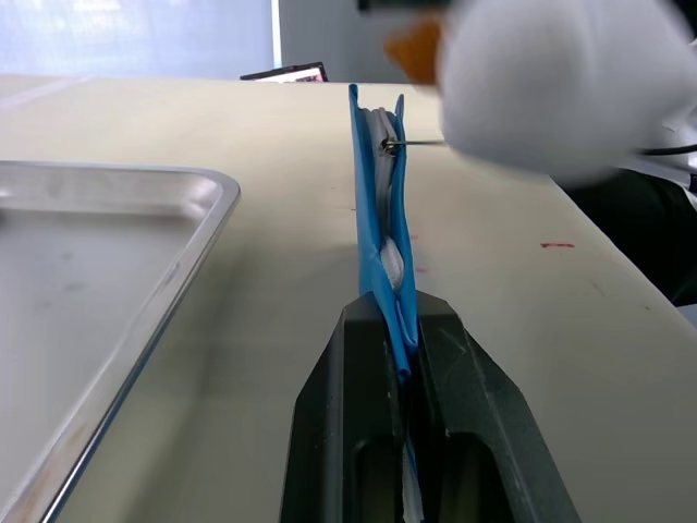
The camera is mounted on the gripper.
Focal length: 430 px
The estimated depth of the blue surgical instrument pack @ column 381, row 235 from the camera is 9.8 centimeters.
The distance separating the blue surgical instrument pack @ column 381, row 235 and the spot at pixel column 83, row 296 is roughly 18.3 centimeters.
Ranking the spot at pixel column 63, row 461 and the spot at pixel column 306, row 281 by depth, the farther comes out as the spot at pixel column 306, row 281.
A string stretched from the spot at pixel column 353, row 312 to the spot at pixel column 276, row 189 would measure 25.3 centimeters.
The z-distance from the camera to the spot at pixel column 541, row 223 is 27.9 centimeters.
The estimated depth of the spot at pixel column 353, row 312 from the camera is 7.7 centimeters.
